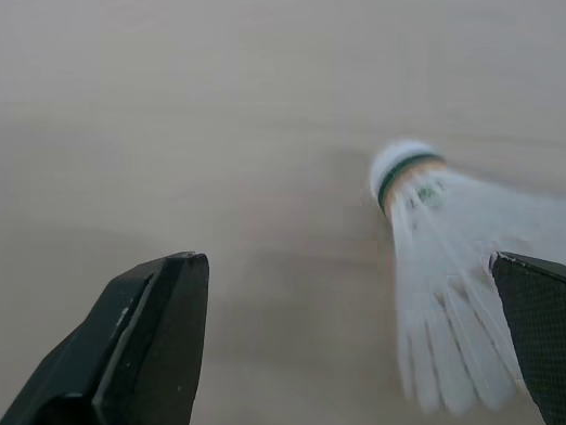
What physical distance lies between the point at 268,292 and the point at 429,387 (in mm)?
50

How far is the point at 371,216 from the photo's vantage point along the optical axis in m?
0.141

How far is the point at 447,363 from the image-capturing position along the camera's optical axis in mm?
107

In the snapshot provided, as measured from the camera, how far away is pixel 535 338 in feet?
0.255

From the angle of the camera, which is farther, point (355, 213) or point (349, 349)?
point (355, 213)

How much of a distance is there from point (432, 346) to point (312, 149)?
8.3 centimetres

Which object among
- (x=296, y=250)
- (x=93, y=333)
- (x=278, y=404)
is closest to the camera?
(x=93, y=333)

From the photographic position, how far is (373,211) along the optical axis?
0.467 ft

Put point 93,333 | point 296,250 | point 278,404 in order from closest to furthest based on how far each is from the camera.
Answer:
point 93,333 < point 278,404 < point 296,250

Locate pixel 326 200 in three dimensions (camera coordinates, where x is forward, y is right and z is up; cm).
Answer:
(14.5, 1.5, 0.4)

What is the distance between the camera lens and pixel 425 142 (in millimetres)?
161

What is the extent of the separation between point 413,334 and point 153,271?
74mm

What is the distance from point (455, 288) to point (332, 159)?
6.6 centimetres

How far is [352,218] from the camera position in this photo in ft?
0.462

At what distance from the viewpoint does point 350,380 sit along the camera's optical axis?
10.3 cm

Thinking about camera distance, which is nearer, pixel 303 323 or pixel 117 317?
pixel 117 317

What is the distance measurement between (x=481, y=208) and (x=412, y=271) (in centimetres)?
3.3

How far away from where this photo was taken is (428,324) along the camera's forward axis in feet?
0.374

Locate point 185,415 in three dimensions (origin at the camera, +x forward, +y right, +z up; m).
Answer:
(0.075, -0.017, -0.036)

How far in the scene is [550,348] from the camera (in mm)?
73

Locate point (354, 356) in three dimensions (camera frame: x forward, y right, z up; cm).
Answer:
(10.9, 1.9, -3.8)

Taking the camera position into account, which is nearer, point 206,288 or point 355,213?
point 206,288
